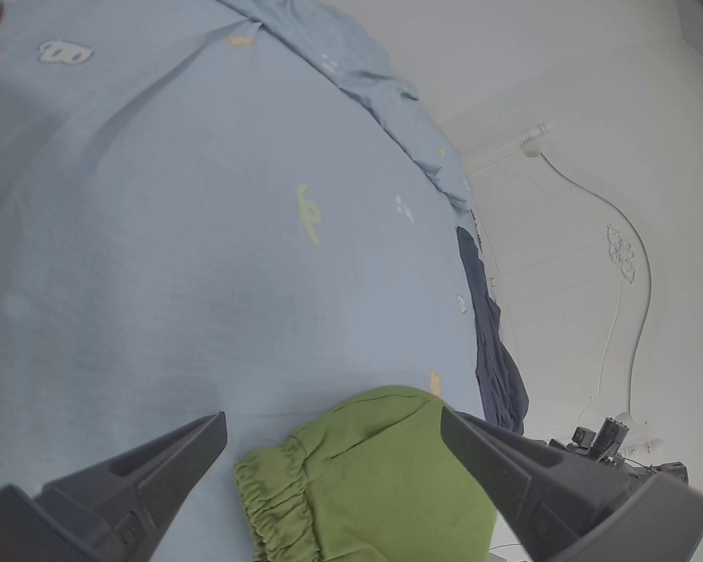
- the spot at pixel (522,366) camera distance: 750 millimeters
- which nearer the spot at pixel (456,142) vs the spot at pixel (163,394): The spot at pixel (163,394)
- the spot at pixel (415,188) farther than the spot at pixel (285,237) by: 286 millimeters
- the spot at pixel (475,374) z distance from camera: 397 millimeters
